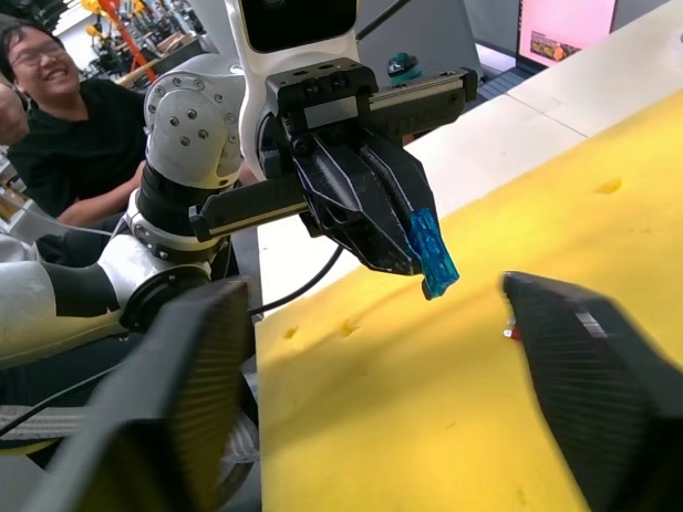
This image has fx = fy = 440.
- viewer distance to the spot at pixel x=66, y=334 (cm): 28.5
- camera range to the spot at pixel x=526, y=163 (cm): 49.1
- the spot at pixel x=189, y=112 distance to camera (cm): 24.1
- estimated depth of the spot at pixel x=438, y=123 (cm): 18.3
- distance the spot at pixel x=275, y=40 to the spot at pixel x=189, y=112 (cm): 9.4
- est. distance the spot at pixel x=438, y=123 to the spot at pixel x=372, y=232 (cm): 8.8
